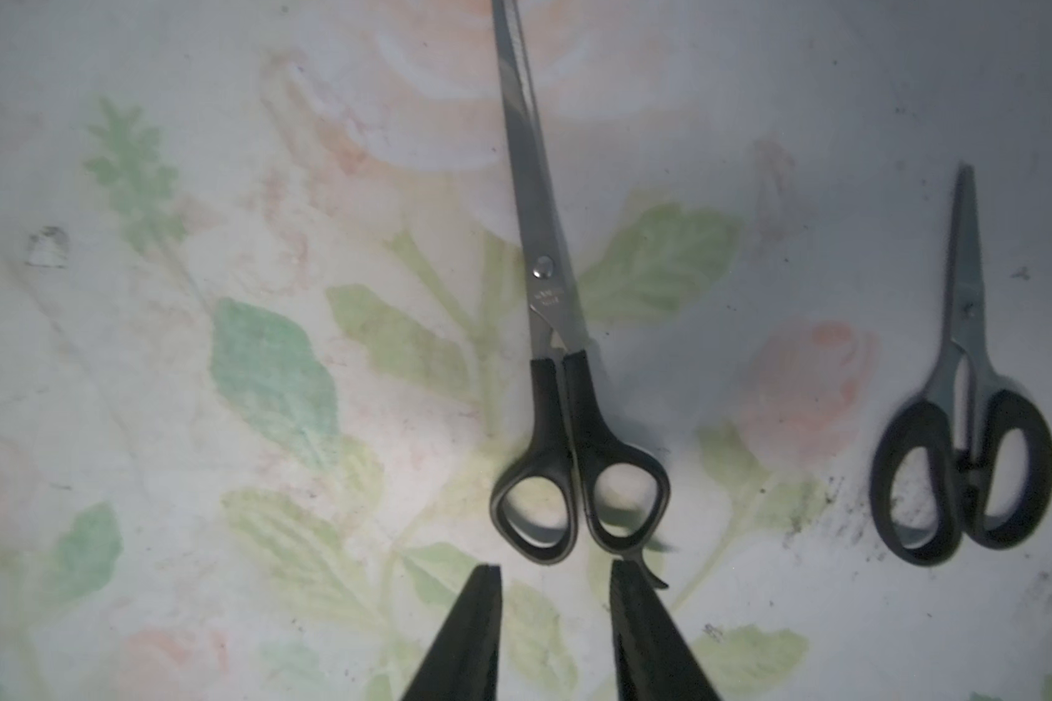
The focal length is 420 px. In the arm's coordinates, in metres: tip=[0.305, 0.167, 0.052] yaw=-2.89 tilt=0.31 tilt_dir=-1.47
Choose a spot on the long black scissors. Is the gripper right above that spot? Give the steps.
Long black scissors: at (999, 410)
Spot straight below the gripper: (539, 485)
Error right in the image: about 0.147 m
Error up in the image: about 0.023 m
Image right, in the arm's axes = (cos(yaw), sin(yaw)) = (cos(-2.89), sin(-2.89)) = (-0.969, -0.249)
Image up, in the arm's axes = (-sin(yaw), cos(yaw)) = (0.249, -0.969)
Move = error right * image right + error up * image up = 0.147 * (-0.969, -0.249) + 0.023 * (0.249, -0.969) = (-0.137, -0.059) m
Target = tip + move = (0.305, 0.167) + (-0.137, -0.059) = (0.168, 0.108) m
Length of the move = sqrt((-0.137)^2 + (-0.059)^2) = 0.149 m
Lined up (within 0.02 m)? 0.149 >= 0.02, so no
